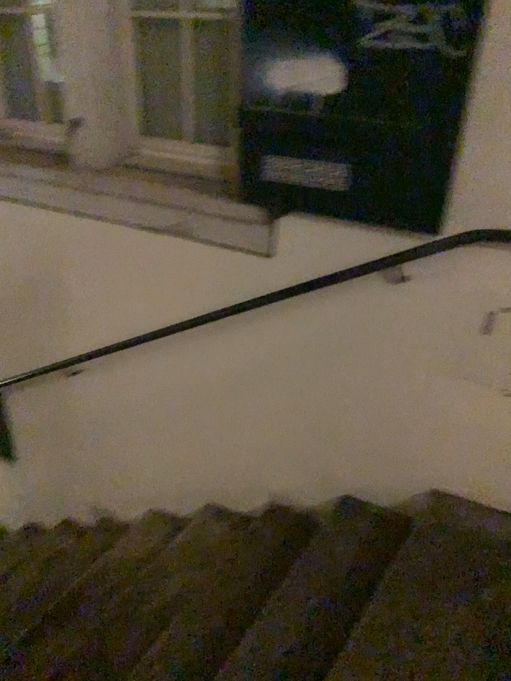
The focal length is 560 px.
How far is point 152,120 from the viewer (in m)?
2.11

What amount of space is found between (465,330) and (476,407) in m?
0.25

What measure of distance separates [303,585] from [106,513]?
134 cm

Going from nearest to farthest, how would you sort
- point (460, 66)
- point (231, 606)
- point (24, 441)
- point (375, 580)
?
point (460, 66) → point (375, 580) → point (231, 606) → point (24, 441)

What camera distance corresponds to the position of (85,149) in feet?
6.66

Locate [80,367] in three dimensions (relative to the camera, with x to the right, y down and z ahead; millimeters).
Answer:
(-760, 148, 2457)

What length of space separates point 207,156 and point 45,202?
0.64m

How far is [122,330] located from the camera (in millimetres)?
2250

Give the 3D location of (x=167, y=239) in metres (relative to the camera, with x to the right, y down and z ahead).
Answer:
(-0.31, -0.33, 1.99)

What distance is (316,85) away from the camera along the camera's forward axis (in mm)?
1476

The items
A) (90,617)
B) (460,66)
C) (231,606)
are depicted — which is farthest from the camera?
(90,617)

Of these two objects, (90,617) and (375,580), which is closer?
(375,580)

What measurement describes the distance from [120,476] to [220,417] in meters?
0.75

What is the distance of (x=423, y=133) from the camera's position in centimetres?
143

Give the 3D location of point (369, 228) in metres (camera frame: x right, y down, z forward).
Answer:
(0.33, -0.30, 1.61)

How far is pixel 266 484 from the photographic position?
223 cm

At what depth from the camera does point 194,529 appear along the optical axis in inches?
93.1

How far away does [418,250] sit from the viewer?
159 cm

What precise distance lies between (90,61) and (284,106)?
835 millimetres

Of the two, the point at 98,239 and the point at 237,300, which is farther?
the point at 98,239

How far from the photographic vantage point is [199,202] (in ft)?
6.12

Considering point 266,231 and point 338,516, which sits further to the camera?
point 338,516

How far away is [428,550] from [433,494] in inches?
9.2
